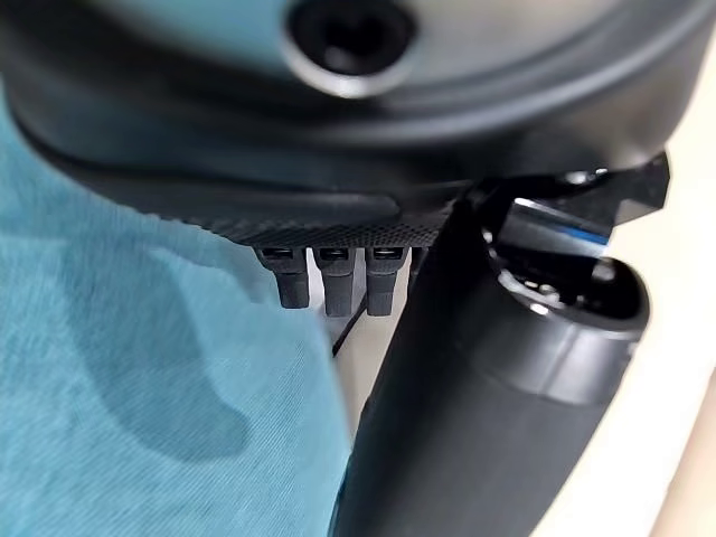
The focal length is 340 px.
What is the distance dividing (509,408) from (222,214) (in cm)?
6.2

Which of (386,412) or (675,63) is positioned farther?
(386,412)

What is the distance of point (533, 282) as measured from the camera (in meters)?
0.064

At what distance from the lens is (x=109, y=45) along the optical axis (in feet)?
0.131

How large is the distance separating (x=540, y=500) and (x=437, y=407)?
1.08 inches

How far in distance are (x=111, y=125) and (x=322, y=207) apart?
0.106 ft

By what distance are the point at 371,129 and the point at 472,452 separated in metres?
0.059

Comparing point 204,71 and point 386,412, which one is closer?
point 204,71

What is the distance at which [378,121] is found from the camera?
0.049 metres

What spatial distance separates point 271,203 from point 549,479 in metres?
0.073

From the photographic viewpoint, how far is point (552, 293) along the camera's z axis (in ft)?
0.200

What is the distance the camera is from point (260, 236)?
3.41 inches

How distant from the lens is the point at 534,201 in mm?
61

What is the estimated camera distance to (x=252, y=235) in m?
0.087

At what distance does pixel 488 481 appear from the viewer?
0.213 ft

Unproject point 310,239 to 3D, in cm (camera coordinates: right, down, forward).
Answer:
(-1.7, -1.1, 9.0)

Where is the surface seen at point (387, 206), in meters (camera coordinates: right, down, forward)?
(0.002, -0.014, 0.065)

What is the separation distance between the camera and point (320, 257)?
0.464 ft

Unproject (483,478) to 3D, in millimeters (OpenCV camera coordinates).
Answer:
(21, 38, 65)
